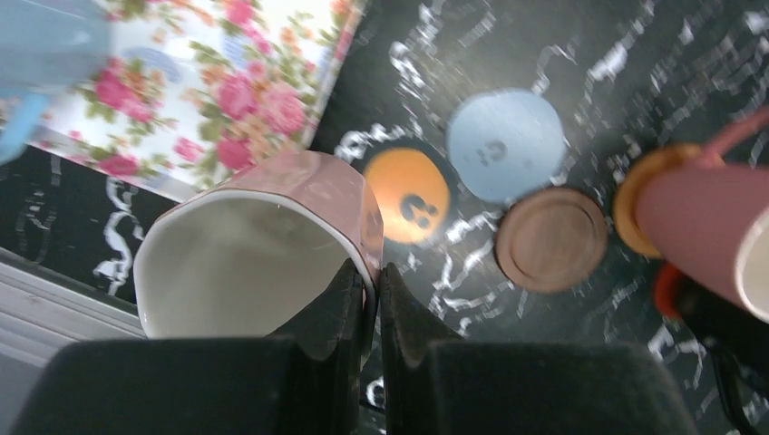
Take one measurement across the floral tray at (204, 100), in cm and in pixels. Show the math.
Real size ~ 14.7 cm
Opposite edges: (114, 40), (317, 119)
Apparent size = sqrt((317 - 114)**2 + (119 - 40)**2) = 218 px
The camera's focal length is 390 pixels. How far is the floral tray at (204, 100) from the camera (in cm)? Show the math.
Distance from the camera = focal length * real size / apparent size = 390 * 14.7 / 218 = 26.3 cm
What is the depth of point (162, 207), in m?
0.305
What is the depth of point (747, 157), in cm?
29.9
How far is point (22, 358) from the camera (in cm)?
34.9
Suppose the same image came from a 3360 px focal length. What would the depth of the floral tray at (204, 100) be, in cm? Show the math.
Distance from the camera = focal length * real size / apparent size = 3360 * 14.7 / 218 = 226.6 cm
